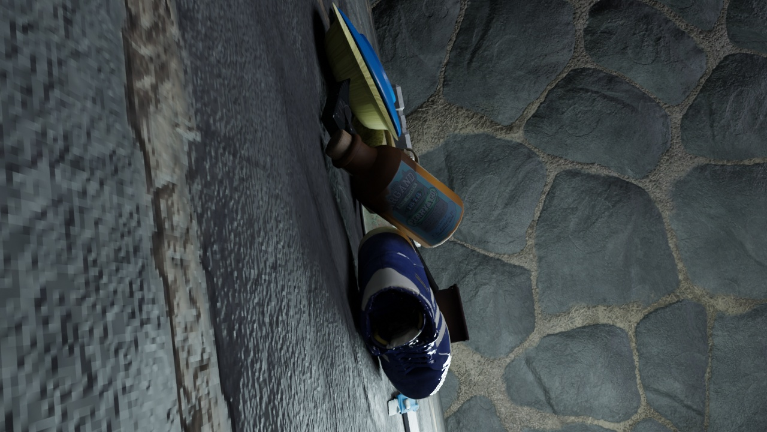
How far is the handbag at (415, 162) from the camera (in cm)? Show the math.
Endpoints: (410, 147), (413, 240)
Real size: about 15.6 cm
Size in the image = sqrt((413 - 410)^2 + (240 - 147)^2) = 93 px
Focal length: about 550 px
Depth = focal length * real size / size in the image = 550 * 15.6 / 93 = 92.3 cm
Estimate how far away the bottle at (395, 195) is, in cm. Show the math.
Endpoints: (332, 135), (451, 236)
Real size: about 16.1 cm
Size in the image = sqrt((451 - 332)^2 + (236 - 135)^2) = 156 px
Depth = focal length * real size / size in the image = 550 * 16.1 / 156 = 56.8 cm
